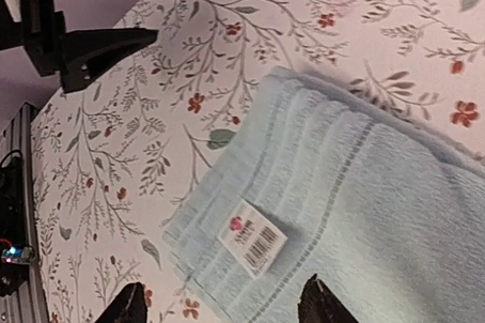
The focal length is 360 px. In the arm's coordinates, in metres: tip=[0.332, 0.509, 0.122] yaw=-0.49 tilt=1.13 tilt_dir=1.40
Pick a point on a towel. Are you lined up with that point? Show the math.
Towel: at (436, 250)
Where the gripper would land, going straight down: (337, 303)
Error right in the image ≈ 0.056 m
Error up in the image ≈ 0.015 m
Image right, in the arm's axes = (cos(yaw), sin(yaw)) = (cos(-0.49), sin(-0.49)) = (0.882, -0.471)
Image up, in the arm's axes = (-sin(yaw), cos(yaw)) = (0.471, 0.882)
Move = error right * image right + error up * image up = 0.056 * (0.882, -0.471) + 0.015 * (0.471, 0.882) = (0.056, -0.013) m
Goal = tip + move = (0.332, 0.509) + (0.056, -0.013) = (0.388, 0.496) m
Distance to move = sqrt(0.056^2 + (-0.013)^2) = 0.057 m
Lined up (within 0.02 m)? 0.057 >= 0.02, so no
